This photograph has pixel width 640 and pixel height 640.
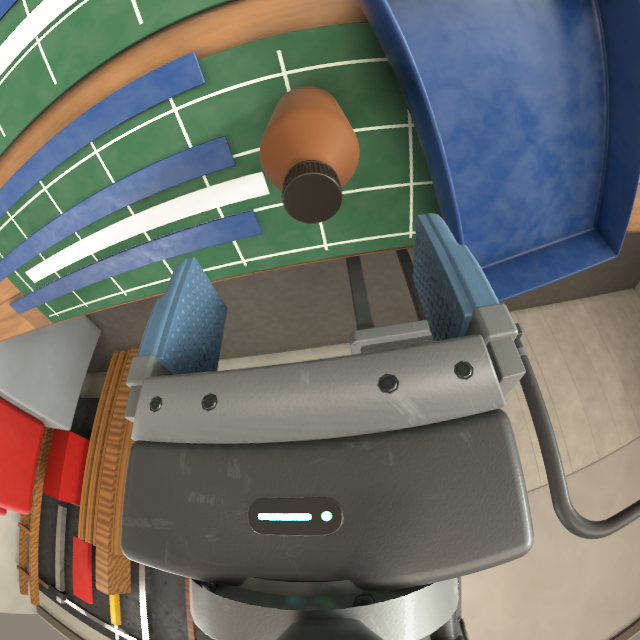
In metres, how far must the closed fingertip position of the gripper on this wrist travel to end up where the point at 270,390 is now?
0.075

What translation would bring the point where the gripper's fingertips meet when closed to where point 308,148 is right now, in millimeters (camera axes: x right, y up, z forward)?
(-3, 88, 42)

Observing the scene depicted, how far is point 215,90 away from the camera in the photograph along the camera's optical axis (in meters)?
0.256

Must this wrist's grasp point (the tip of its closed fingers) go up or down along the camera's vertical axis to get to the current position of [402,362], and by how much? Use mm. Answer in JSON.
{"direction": "down", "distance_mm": 34}

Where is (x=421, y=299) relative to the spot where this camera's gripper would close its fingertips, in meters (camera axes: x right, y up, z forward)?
(0.050, -0.015, -0.003)

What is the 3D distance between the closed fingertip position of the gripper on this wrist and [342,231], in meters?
0.335

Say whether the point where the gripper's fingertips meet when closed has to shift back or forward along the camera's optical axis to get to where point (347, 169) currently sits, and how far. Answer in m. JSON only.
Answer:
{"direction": "forward", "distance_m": 0.068}

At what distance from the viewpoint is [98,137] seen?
10.49 inches

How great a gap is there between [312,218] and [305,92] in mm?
168

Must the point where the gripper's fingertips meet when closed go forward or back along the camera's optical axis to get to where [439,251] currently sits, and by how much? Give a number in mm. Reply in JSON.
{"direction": "back", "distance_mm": 35}

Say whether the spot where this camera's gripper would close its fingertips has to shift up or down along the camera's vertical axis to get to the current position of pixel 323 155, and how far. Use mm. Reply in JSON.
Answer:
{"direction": "up", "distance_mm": 83}

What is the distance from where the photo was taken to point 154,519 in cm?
5.0

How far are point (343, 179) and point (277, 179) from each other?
0.161 ft

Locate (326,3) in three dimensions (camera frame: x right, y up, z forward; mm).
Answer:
(7, 344, 186)

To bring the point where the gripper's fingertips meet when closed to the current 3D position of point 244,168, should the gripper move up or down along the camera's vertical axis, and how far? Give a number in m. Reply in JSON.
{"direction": "up", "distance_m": 0.177}

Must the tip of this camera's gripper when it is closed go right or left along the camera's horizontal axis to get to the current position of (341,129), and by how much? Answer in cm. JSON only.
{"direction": "right", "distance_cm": 2.0}

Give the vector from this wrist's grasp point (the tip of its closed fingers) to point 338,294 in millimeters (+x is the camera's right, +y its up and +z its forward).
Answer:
(111, 122, 1558)

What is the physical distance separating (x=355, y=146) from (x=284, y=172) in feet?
0.199

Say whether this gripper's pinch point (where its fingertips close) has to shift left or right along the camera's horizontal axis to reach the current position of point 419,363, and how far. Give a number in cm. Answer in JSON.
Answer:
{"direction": "right", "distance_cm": 2.7}

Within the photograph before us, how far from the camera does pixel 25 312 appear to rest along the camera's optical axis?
0.542m
